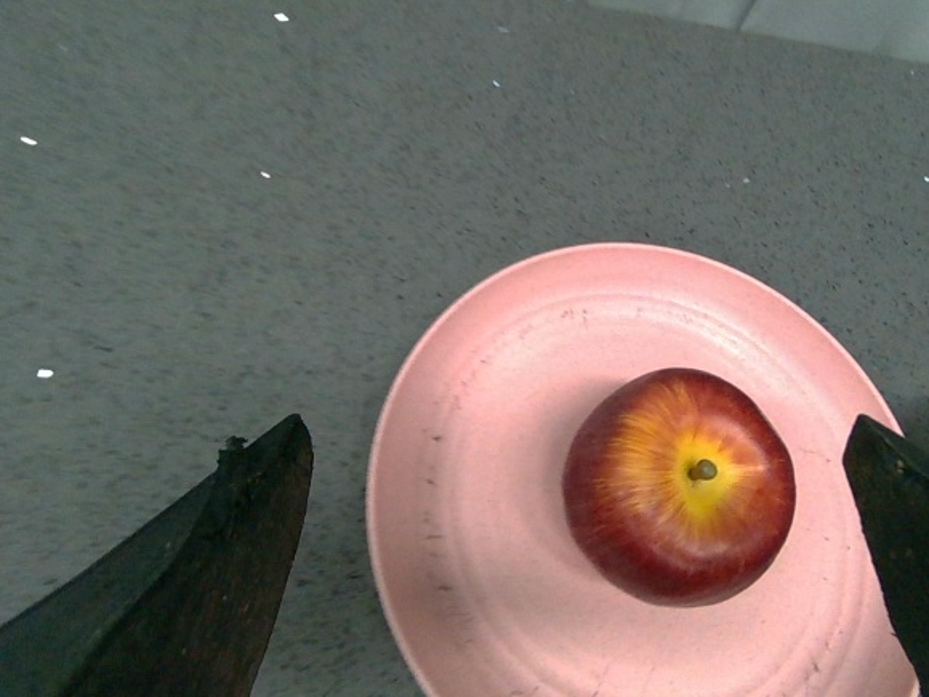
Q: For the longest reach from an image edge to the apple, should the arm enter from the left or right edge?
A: left
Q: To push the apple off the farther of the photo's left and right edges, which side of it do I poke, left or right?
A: right
